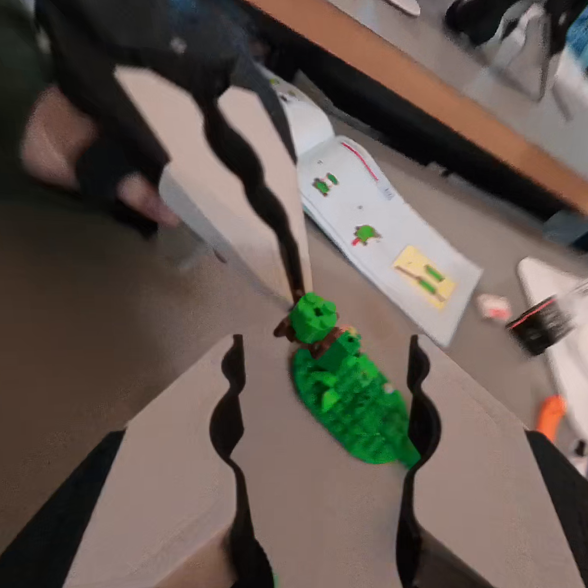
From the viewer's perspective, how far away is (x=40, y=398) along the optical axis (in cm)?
19.4

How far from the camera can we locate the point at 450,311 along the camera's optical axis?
37.0 cm

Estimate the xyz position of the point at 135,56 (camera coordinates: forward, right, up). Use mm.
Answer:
(184, -57, 84)

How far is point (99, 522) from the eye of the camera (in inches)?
2.73

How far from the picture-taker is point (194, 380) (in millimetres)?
109

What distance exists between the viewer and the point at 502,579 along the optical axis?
54 mm

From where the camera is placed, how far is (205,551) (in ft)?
0.205

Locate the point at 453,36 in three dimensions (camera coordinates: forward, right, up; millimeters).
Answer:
(543, 187, 286)

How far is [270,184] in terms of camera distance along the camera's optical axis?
0.182 meters

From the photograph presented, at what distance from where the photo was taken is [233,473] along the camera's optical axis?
0.077m

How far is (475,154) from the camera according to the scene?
0.515 metres

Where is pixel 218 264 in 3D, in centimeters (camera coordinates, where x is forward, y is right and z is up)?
(28.7, -4.7, 1.5)
